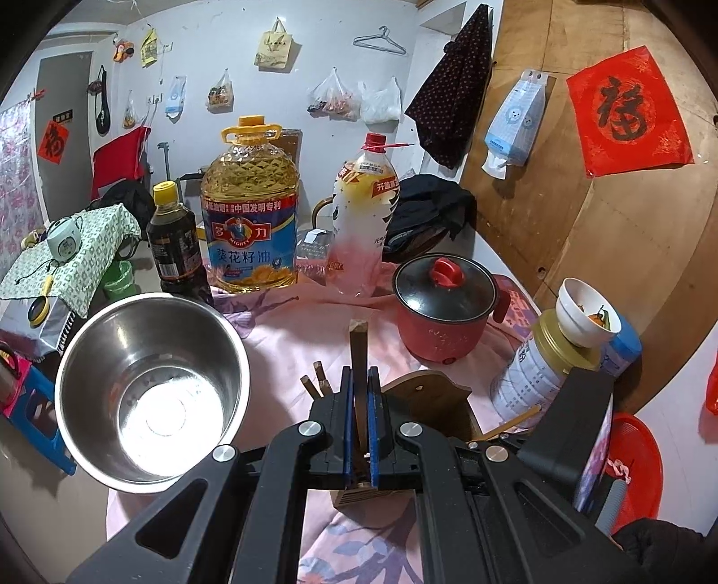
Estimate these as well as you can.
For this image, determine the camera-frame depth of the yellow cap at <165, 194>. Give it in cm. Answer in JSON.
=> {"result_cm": 26.8}
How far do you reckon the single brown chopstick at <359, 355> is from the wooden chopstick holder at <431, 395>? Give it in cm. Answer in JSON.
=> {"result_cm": 15.5}
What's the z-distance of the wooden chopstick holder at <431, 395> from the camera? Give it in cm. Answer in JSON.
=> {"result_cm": 23.0}
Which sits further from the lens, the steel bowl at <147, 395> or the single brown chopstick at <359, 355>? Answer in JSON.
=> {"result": "steel bowl"}
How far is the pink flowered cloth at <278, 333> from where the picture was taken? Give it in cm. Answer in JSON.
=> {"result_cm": 45.8}
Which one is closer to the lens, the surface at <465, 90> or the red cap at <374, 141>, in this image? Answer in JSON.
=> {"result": "red cap at <374, 141>"}
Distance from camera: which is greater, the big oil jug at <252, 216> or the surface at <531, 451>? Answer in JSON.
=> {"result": "big oil jug at <252, 216>"}
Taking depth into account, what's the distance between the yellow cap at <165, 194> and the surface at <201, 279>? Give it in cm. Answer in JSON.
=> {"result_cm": 14.3}
